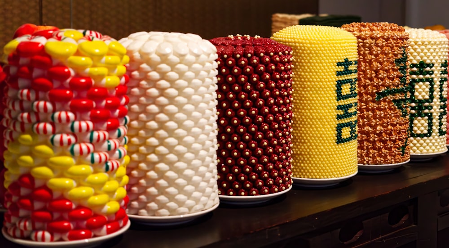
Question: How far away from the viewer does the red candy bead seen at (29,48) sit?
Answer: roughly 113.0 centimetres

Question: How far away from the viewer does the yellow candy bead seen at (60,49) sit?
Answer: roughly 112.1 centimetres

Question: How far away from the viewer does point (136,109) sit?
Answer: roughly 123.9 centimetres

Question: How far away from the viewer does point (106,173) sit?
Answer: roughly 117.2 centimetres

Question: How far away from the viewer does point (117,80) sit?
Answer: roughly 117.2 centimetres

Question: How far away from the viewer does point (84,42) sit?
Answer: roughly 113.9 centimetres

